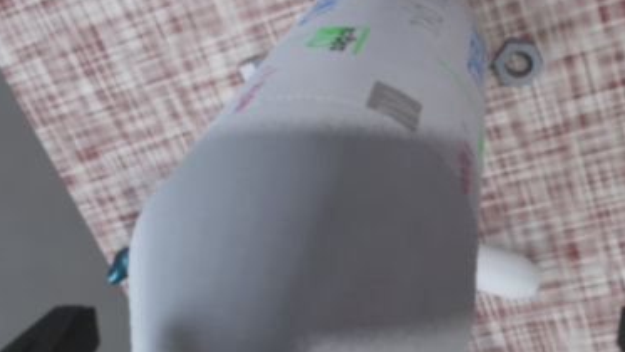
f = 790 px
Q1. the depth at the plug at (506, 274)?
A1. 26.1 cm.

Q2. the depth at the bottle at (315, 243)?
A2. 11.2 cm.

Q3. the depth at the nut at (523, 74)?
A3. 24.0 cm.

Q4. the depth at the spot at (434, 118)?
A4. 15.0 cm.

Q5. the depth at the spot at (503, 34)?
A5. 24.0 cm.

